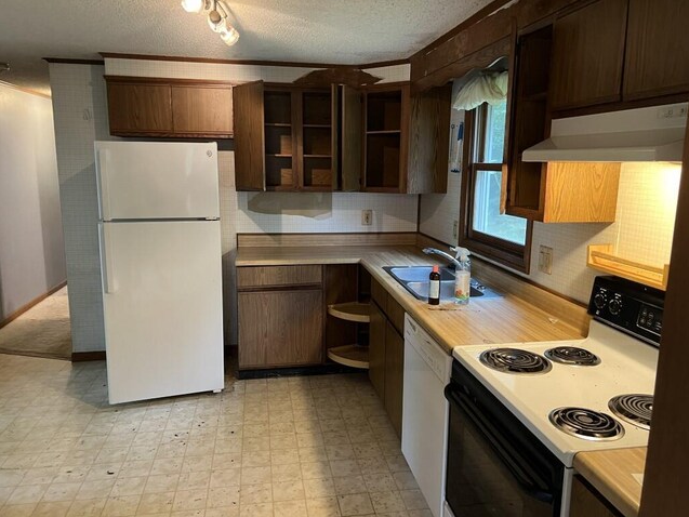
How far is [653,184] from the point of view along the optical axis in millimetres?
1691

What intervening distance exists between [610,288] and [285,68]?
283 cm

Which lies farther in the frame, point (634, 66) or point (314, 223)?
point (314, 223)

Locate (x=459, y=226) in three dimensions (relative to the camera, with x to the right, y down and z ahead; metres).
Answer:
(0.73, -0.20, 3.23)

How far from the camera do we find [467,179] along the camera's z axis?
315 cm

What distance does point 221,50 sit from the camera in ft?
11.0

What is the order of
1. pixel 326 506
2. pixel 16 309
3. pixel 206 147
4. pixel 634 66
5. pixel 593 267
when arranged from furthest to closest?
1. pixel 16 309
2. pixel 206 147
3. pixel 326 506
4. pixel 593 267
5. pixel 634 66

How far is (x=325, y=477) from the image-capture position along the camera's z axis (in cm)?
253

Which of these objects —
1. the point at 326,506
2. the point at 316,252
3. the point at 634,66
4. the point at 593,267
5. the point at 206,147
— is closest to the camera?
the point at 634,66

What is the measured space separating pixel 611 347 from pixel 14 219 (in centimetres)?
542

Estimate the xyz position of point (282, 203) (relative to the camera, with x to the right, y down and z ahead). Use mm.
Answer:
(-478, -423, 3955)

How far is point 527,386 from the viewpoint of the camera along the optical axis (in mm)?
1497

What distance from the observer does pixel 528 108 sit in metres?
1.90

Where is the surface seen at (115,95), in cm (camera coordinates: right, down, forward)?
(-157, -111, 349)

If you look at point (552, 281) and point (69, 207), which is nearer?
point (552, 281)

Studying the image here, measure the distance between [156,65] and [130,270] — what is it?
4.95 feet

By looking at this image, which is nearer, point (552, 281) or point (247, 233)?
point (552, 281)

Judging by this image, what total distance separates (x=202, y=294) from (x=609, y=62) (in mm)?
2568

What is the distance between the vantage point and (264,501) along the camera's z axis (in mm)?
2347

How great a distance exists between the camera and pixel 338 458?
270 centimetres

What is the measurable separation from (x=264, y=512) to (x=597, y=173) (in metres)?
1.96

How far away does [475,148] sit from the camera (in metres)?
3.11

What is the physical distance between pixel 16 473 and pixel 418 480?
1.97 metres
